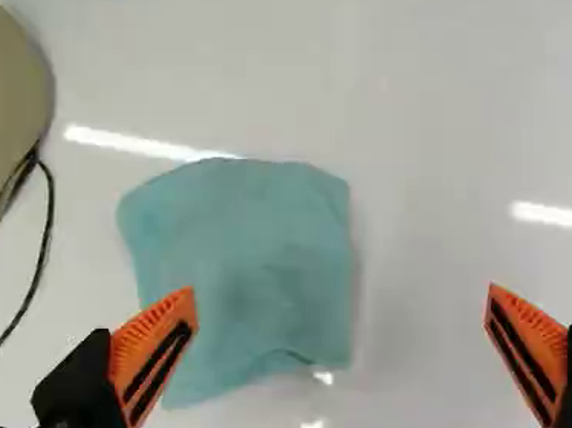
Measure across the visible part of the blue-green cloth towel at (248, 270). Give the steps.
Physical span ~ 17.8 cm
Edge pixels: (221, 157), (274, 373)
Apparent span = sqrt((274 - 221)**2 + (373 - 157)**2) = 222 px
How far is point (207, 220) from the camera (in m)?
0.27
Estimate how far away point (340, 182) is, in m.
0.32
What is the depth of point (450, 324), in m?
0.28
